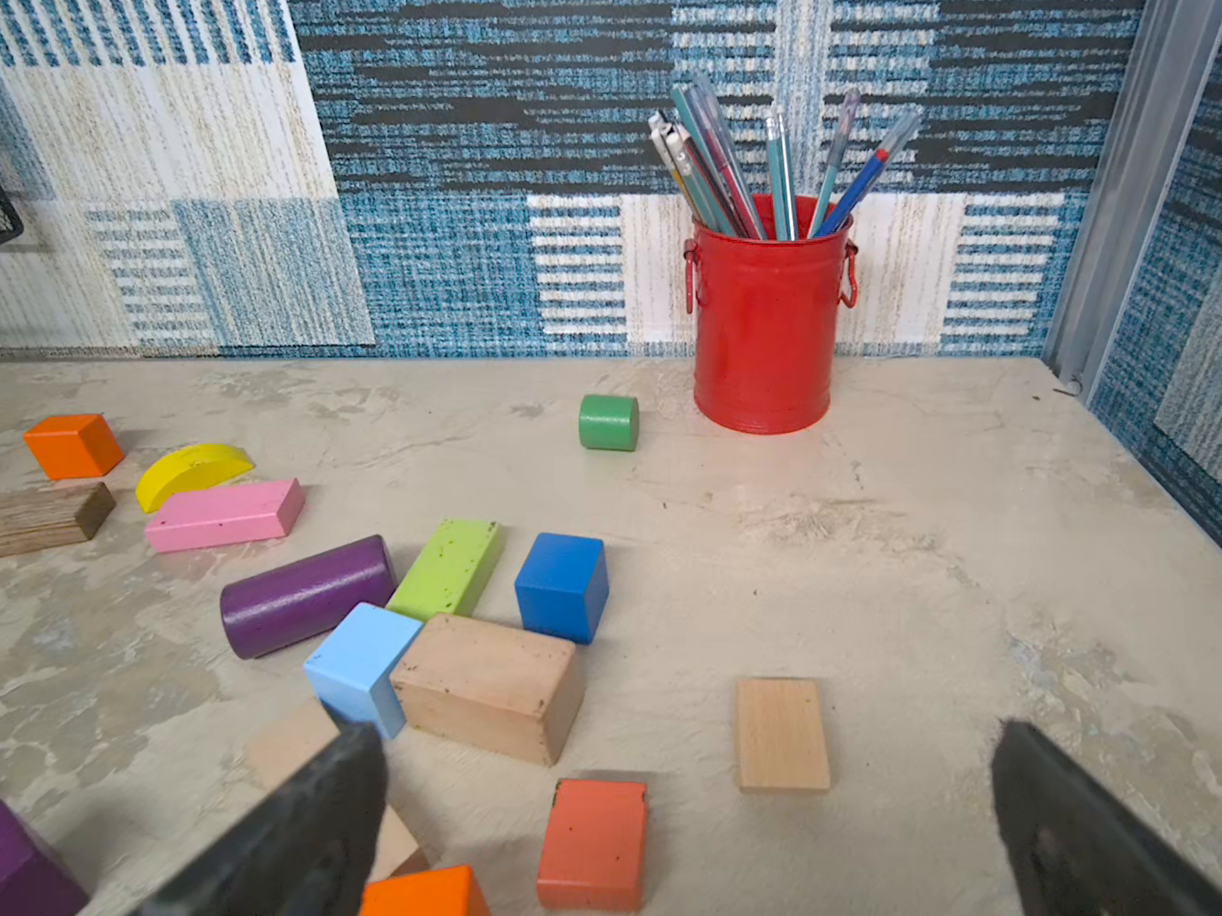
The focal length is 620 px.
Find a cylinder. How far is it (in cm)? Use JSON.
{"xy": [765, 285], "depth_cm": 34.1}
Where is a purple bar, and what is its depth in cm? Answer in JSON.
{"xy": [282, 606], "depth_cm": 25.0}
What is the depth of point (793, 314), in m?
0.351
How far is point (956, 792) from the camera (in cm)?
21.5
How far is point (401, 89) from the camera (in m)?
0.428
